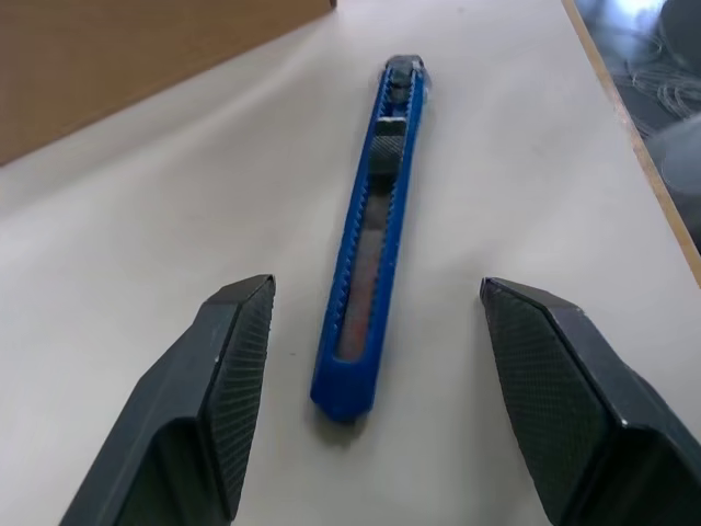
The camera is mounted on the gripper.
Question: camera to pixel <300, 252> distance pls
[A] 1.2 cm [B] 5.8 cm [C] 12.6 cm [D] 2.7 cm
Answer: [C]

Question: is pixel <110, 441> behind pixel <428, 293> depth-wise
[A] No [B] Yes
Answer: [A]

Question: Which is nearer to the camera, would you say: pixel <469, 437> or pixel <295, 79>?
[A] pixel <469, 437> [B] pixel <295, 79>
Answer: [A]

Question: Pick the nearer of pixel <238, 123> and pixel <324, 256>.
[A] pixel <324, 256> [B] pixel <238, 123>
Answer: [A]

